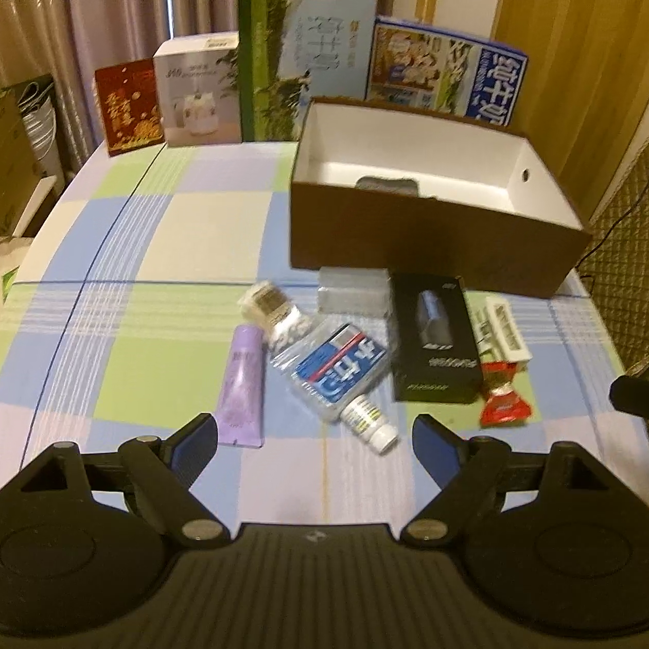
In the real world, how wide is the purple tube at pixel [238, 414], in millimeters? 36 millimeters
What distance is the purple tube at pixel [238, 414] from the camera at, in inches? 12.5 inches
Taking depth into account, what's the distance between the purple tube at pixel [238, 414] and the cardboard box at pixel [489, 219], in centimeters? 30.3 centimeters
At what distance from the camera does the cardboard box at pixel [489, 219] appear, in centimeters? 34.6 centimeters
